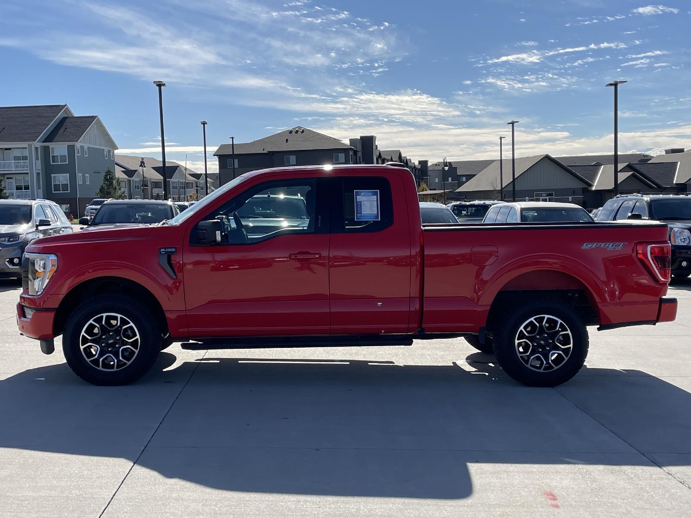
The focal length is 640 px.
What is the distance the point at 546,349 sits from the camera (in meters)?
6.17

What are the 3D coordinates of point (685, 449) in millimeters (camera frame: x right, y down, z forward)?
(2465, 1382, 4664)

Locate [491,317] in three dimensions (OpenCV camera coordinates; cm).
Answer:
(149, 60, 654)

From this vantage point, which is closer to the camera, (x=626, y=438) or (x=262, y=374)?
(x=626, y=438)

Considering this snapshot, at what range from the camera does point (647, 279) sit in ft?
20.4

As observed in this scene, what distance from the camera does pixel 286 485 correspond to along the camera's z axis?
402cm

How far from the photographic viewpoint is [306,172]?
6.13 m

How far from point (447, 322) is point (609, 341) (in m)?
3.37

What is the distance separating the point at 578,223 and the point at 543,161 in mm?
62530

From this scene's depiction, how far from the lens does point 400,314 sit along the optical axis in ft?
19.9

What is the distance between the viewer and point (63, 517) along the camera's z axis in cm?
360

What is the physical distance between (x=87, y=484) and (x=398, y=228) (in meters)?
3.37

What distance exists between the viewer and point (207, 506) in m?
3.75

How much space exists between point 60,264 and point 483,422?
4041mm

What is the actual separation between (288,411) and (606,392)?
3.01 metres

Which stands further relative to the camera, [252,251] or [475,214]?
[475,214]

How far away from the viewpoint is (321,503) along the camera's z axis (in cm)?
379

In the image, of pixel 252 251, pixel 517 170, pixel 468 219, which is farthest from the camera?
pixel 517 170

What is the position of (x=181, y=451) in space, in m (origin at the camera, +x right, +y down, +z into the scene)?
(-1.16, 1.36, 4.55)

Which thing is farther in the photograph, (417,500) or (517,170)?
(517,170)

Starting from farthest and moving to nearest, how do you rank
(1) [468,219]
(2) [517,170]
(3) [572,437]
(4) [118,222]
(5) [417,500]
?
(2) [517,170] > (1) [468,219] > (4) [118,222] > (3) [572,437] > (5) [417,500]

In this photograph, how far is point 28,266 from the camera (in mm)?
6258

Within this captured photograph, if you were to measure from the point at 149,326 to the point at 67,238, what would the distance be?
1148 mm
